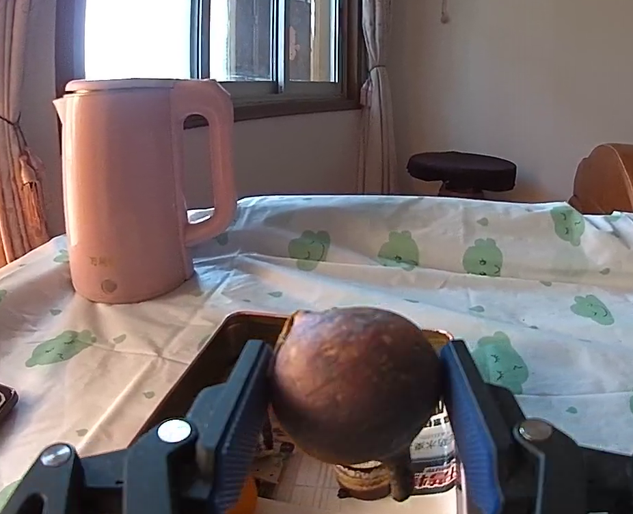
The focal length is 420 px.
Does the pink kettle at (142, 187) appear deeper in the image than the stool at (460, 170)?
nope
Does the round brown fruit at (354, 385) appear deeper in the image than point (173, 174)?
nope
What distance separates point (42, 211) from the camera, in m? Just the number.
0.798
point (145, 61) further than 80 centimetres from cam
yep
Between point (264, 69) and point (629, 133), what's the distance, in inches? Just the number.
82.0
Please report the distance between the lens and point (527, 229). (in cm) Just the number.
43.4
